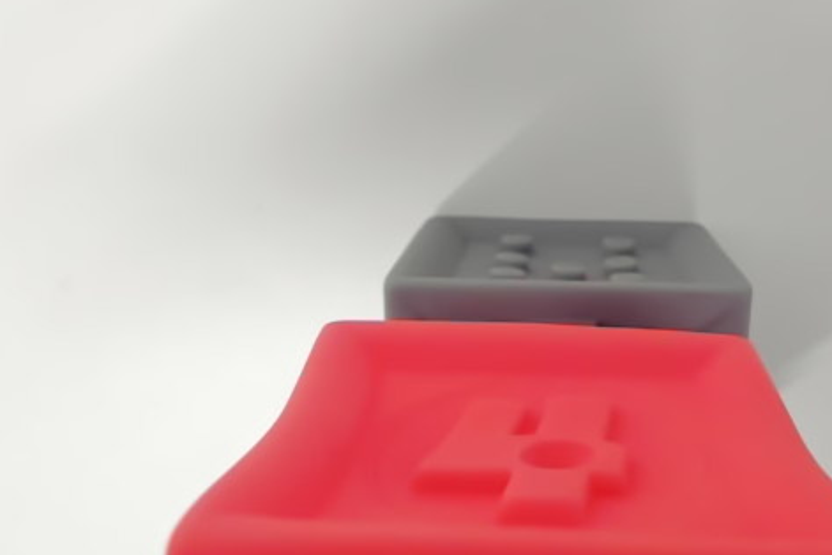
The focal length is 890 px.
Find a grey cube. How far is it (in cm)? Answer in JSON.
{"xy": [643, 269], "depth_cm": 15.4}
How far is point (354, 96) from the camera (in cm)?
17.4
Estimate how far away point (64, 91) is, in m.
0.175
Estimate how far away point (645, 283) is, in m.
0.133
